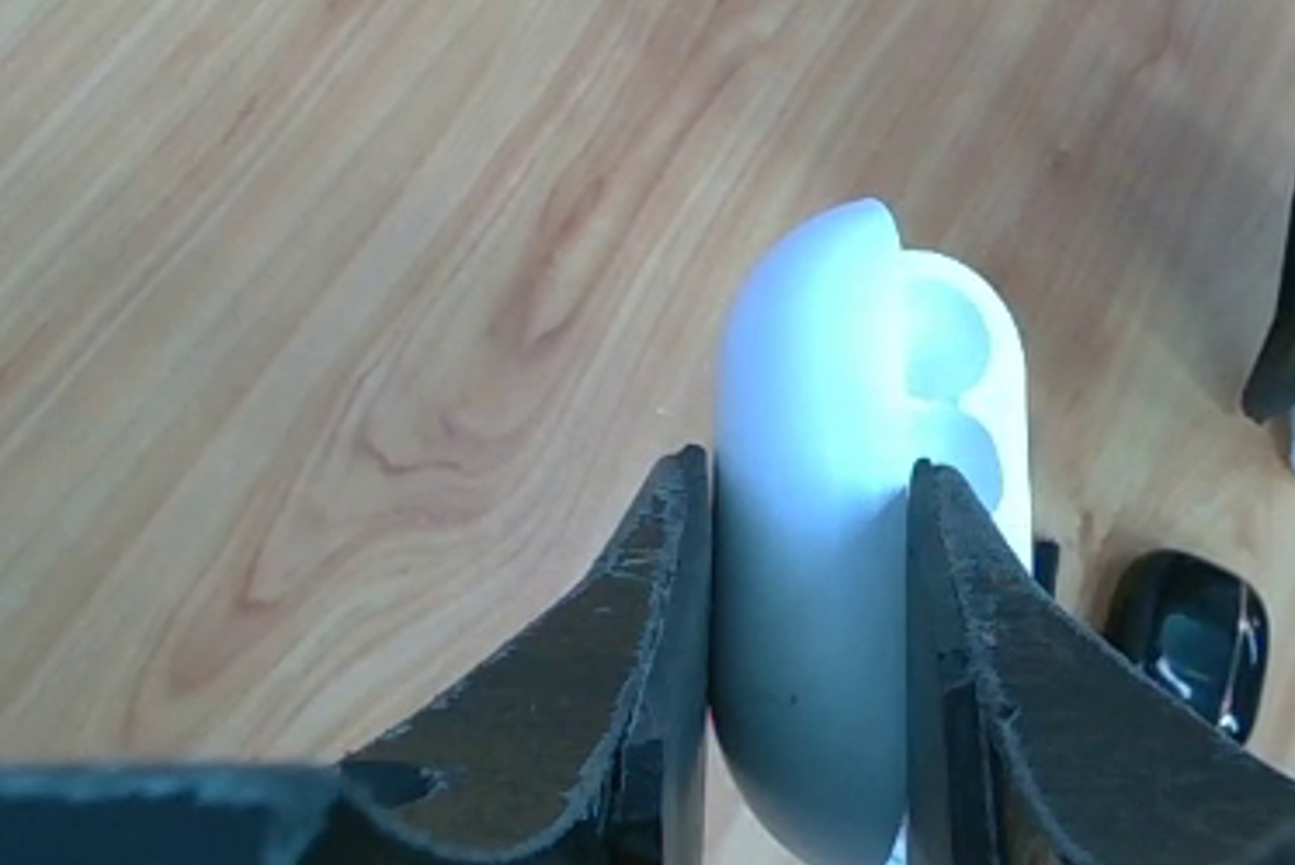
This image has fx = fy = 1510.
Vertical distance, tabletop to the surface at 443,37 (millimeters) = 0
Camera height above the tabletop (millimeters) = 338
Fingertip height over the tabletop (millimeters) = 204
